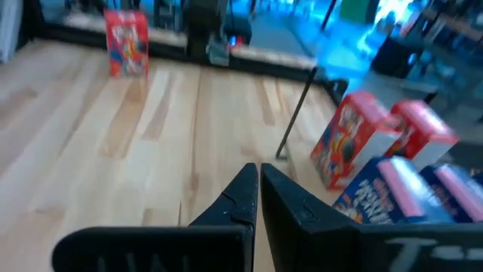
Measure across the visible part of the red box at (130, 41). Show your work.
Real span ~ 7.4 cm
Endpoints: (107, 43), (147, 41)
Span in the image = sqrt((147 - 107)**2 + (43 - 41)**2) = 40 px
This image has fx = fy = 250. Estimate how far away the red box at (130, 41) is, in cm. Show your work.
Distance from the camera = focal length * real span / span in the image = 250 * 7.4 / 40 = 46.2 cm
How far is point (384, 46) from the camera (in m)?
3.20
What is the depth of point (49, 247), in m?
0.26
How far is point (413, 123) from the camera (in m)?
0.31
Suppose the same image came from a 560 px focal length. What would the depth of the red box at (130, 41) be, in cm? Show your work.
Distance from the camera = focal length * real span / span in the image = 560 * 7.4 / 40 = 103.6 cm
